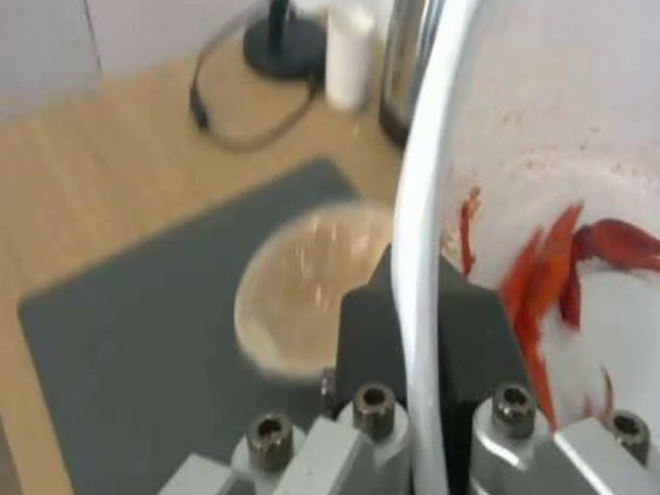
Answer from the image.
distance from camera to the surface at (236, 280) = 23.3 inches.
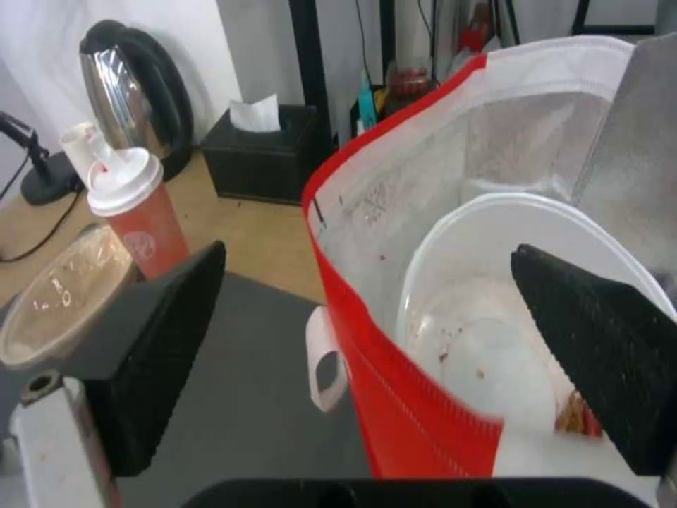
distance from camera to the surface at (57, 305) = 20.7 inches.
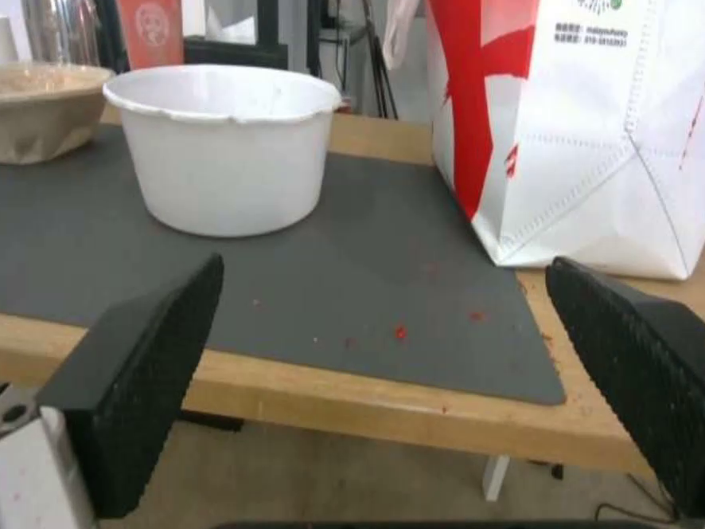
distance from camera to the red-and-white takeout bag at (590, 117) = 12.8 inches.
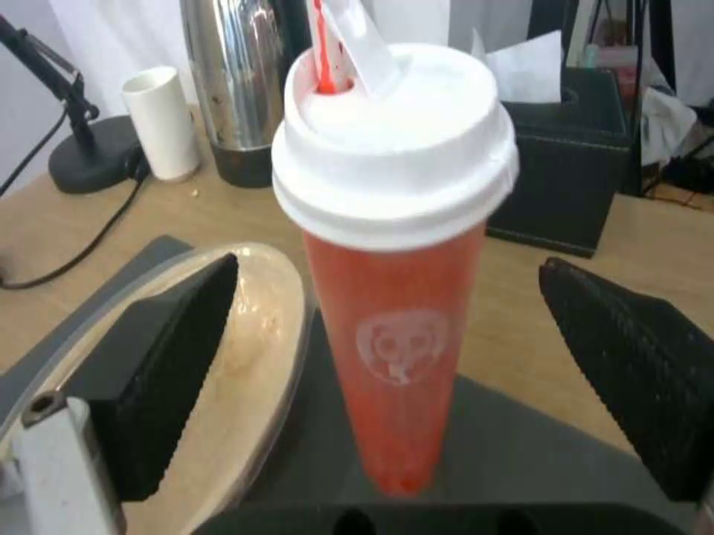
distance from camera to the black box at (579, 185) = 12.5 inches.
